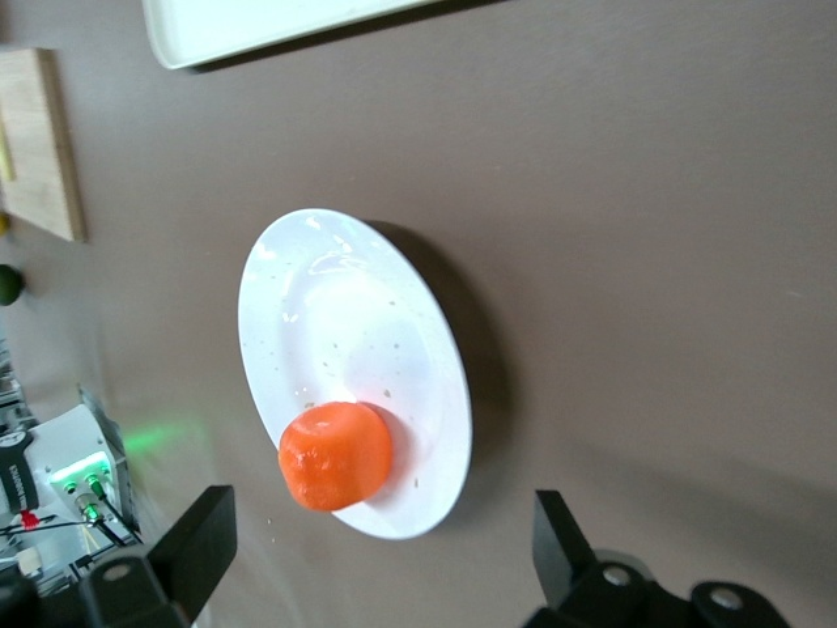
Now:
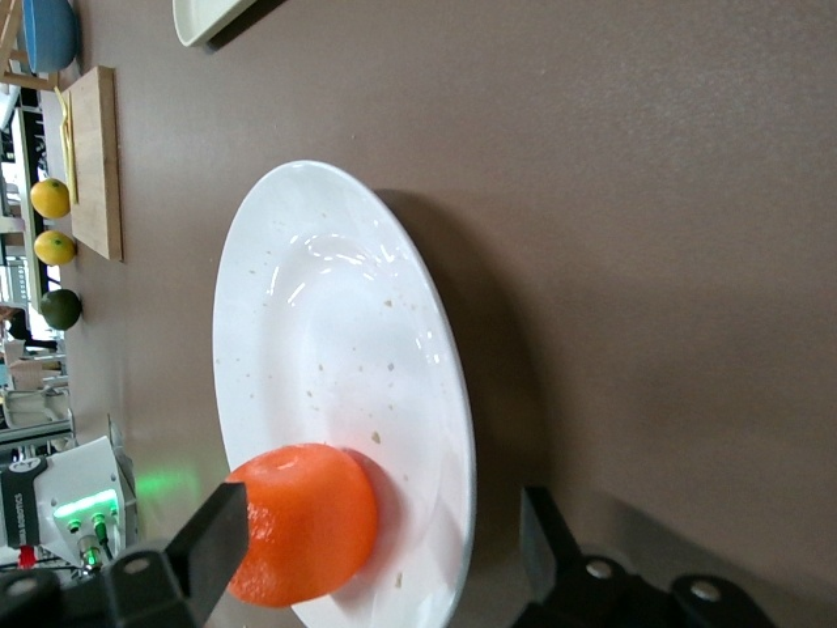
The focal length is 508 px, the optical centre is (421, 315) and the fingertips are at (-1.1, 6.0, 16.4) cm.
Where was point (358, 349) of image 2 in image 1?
[369, 334]
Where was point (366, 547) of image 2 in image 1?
[387, 466]
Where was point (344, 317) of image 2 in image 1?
[355, 311]
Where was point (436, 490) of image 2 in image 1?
[437, 424]
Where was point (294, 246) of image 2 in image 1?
[309, 261]
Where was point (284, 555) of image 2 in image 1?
[340, 477]
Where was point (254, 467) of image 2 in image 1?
[301, 425]
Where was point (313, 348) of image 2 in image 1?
[328, 332]
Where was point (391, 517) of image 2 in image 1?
[402, 444]
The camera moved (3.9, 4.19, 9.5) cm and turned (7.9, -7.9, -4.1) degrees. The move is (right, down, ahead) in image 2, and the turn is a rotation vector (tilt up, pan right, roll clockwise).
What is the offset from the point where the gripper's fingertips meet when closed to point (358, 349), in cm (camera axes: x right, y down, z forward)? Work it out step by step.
Match in image 1: (369, 334)
Lens distortion: small
Without the rotation = (369, 334) rotated by (-7.9, 7.9, 4.1) degrees = (435, 403)
Shift in x = 435 − 358 = 77 px
Pixels from centre = 435 − 421 = 14 px
Depth = (focal length × move right − pixels from centre × move ahead) / shift = (508 × 3.9 − 14 × 9.5) / 77 = (1981.2 − 133) / 77 = 1848.2 / 77 = 24.0 cm
Right of the camera = (x − centre x) × depth / focal length = (358 − 421) × 24.0 / 508 = -3.0 cm
Down from the camera = (y − centre y) × depth / focal length = (349 − 315) × 24.0 / 508 = 1.6 cm
From the fingertips = (right, down, depth) − fingertips = (-3.0, 1.6, 24.0) − (-1.1, 6.0, 16.4) = (-1.9, -4.4, 7.6) cm
Between the fingers? no
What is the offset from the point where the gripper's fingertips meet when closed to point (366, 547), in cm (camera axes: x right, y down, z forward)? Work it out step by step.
Match in image 1: (387, 466)
Lens distortion: small
Without the rotation = (387, 466) rotated by (-7.9, 7.9, 4.1) degrees = (443, 545)
Shift in x = 443 − 366 = 77 px
Pixels from centre = 443 − 421 = 22 px
Depth = (focal length × move right − pixels from centre × move ahead) / shift = (508 × 3.9 − 22 × 9.5) / 77 = (1981.2 − 209) / 77 = 1772.2 / 77 = 23.0 cm
Right of the camera = (x − centre x) × depth / focal length = (366 − 421) × 23.0 / 508 = -2.5 cm
Down from the camera = (y − centre y) × depth / focal length = (547 − 315) × 23.0 / 508 = 10.5 cm
From the fingertips = (right, down, depth) − fingertips = (-2.5, 10.5, 23.0) − (-1.1, 6.0, 16.4) = (-1.4, 4.5, 6.6) cm
Between the fingers? no
